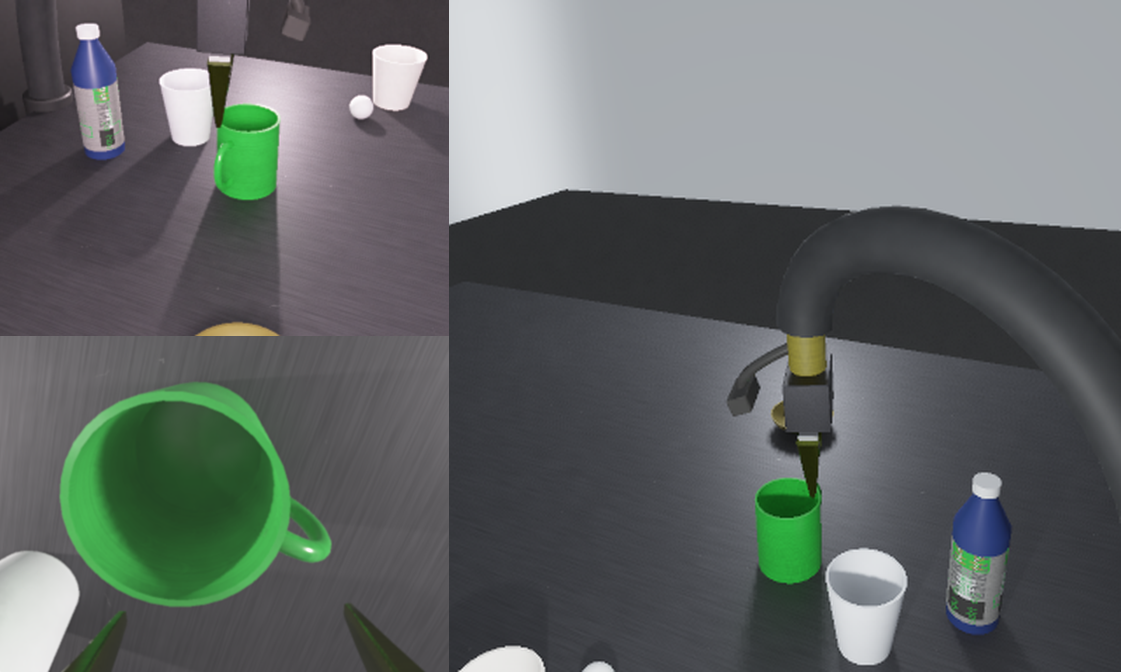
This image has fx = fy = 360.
Q1. What's the distance from my viewpoint to the mug at x=182, y=496? Use millimeters. Answer in JSON.
A1. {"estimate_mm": 241}

Q2. Is the cup at x=10, y=626 in front of point x=372, y=471, as seen from the camera? Answer in JSON.
A2. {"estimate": true}

Q3. Quick sanity check: point x=298, y=352 more than 100 mm out from the camera? Answer in JSON.
A3. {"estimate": true}

Q4. Determine whether point x=25, y=338 is positioned at a distance of less than 500 mm from the camera. Answer in JSON.
A4. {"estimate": true}

Q5. Distance of point x=78, y=614 from the lens? Use millimeters. Answer in JSON.
A5. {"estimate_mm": 281}

Q6. More than 600 mm between the camera and point x=51, y=470? Answer in JSON.
A6. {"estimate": false}

